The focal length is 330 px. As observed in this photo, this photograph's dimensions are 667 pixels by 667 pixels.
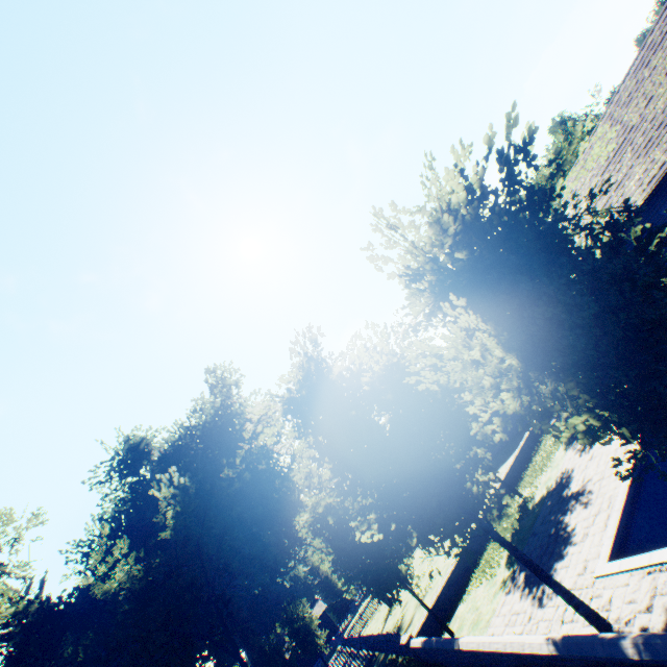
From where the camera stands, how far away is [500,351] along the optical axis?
3.08 m

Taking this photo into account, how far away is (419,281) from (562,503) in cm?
1231

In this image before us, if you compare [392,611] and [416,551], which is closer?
[392,611]

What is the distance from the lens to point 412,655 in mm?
14477

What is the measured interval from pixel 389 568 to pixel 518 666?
7474mm

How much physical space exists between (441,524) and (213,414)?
40.3m

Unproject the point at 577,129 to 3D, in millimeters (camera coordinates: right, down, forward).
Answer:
(2314, -1929, 3158)

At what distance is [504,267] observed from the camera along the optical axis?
11.5ft

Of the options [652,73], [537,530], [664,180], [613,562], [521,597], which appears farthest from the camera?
[652,73]

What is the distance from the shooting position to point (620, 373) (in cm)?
279

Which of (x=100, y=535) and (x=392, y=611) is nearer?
(x=392, y=611)

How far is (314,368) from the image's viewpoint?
30.7ft

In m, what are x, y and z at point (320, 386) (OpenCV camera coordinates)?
(-0.37, 1.48, 9.36)

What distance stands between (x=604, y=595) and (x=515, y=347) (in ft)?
25.6

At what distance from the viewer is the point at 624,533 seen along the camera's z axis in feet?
26.6

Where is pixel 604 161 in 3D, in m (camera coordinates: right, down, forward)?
(15.79, -10.03, 19.39)

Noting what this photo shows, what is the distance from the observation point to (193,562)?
2366cm

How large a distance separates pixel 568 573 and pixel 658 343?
31.2ft

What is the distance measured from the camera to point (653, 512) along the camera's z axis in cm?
848

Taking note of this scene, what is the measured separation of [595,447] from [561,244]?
12.6m

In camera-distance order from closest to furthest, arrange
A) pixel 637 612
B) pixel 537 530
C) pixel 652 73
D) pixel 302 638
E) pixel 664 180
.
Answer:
1. pixel 637 612
2. pixel 537 530
3. pixel 664 180
4. pixel 652 73
5. pixel 302 638

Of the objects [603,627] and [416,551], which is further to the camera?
[416,551]

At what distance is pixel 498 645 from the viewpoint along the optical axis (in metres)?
7.62
